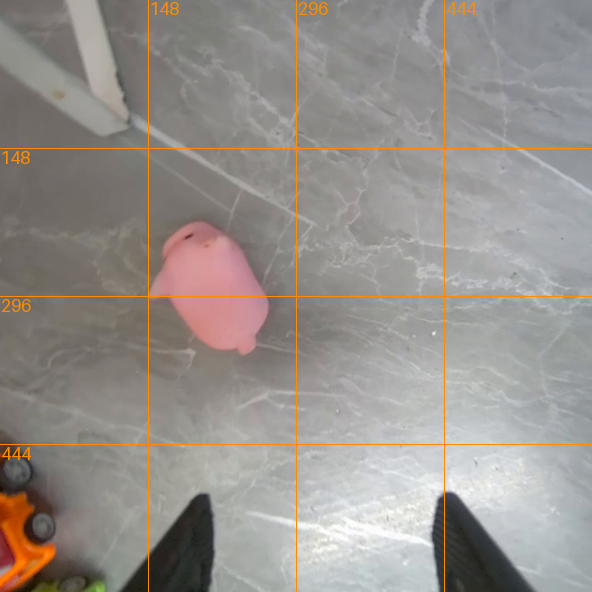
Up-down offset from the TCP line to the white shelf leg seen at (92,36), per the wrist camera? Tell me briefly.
Moving 4.0 in up aligns it.
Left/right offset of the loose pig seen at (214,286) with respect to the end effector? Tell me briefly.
Roughly 1.5 in left.
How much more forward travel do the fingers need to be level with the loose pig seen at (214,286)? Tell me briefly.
About 2.4 in.
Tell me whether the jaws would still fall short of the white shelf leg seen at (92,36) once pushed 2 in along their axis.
yes
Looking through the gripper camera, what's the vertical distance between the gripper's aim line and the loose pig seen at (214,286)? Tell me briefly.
1.1 in up relative to the gripper axis.
